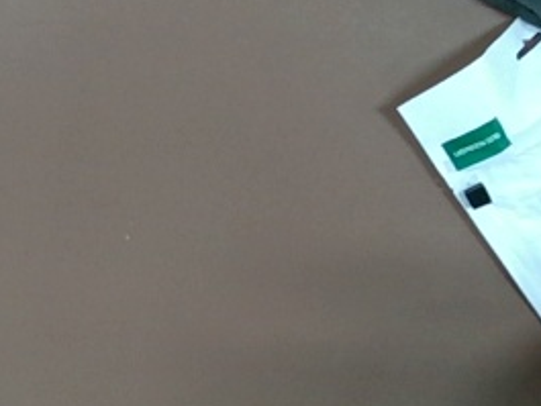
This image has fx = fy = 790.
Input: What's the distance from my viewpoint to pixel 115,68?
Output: 53.0 cm
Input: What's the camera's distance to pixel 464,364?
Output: 61.3 cm
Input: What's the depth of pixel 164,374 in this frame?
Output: 57.8 cm
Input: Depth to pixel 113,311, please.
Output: 56.3 cm
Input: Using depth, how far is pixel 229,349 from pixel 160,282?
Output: 7.2 cm
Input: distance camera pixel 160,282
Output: 56.4 cm
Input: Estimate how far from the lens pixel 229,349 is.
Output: 58.3 cm
